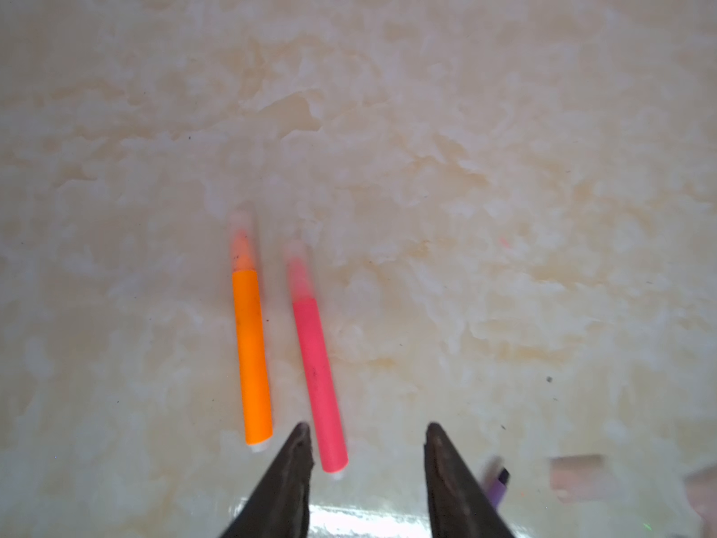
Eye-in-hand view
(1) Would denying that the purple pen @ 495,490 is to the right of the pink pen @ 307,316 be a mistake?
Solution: Yes.
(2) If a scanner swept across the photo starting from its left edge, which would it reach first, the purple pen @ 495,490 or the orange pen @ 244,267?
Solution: The orange pen.
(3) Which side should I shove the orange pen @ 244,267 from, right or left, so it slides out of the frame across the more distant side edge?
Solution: Left.
